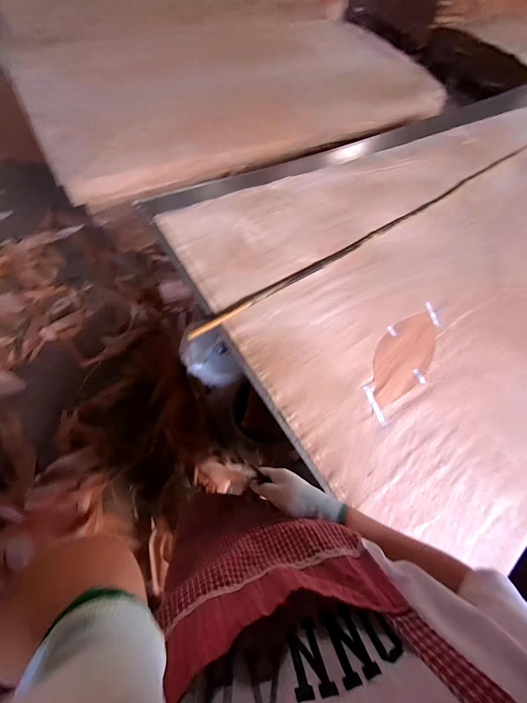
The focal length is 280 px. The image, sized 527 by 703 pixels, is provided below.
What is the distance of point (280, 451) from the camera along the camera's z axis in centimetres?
108.2

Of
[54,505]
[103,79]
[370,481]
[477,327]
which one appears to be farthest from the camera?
[103,79]

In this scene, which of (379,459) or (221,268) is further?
(221,268)

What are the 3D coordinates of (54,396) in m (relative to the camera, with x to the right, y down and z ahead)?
(-1.044, 0.225, 1.405)

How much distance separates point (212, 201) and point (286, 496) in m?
0.89

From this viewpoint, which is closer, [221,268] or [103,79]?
[221,268]

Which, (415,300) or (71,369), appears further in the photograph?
(71,369)

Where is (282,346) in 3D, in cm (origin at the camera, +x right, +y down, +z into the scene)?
(4.8, -1.3, 71.1)

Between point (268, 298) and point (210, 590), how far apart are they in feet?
1.99

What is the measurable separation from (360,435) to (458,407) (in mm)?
259

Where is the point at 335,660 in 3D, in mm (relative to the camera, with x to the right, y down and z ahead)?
(52, 226, 205)

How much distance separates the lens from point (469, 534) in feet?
1.90

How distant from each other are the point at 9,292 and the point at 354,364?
6.526 ft

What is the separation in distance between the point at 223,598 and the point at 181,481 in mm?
1100

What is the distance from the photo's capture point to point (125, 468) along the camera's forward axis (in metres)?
1.28

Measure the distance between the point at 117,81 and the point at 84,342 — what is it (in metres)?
1.63

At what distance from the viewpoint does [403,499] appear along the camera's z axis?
23.19 inches

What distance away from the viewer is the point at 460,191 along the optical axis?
107.1 cm

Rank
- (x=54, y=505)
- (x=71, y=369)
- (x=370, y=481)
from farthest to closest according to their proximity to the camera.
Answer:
1. (x=71, y=369)
2. (x=54, y=505)
3. (x=370, y=481)

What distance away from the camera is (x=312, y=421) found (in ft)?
2.11

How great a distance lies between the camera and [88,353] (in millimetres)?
1509

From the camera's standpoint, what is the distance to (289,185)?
97.5cm

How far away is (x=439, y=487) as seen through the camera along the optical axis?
609 mm
